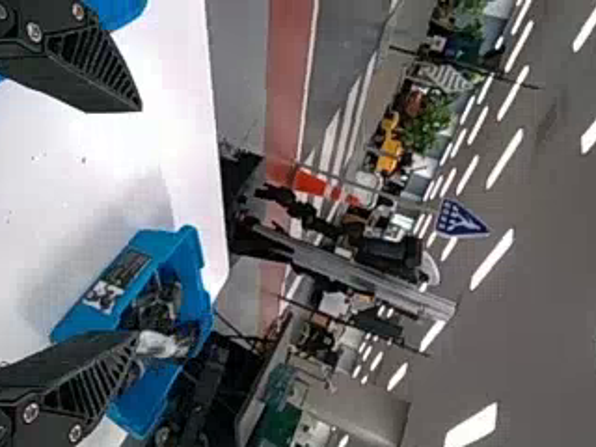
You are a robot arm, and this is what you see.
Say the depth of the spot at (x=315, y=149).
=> 5.07 meters
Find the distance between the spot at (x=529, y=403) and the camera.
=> 3.46 meters
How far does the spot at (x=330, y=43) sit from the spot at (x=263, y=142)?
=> 1.52 meters
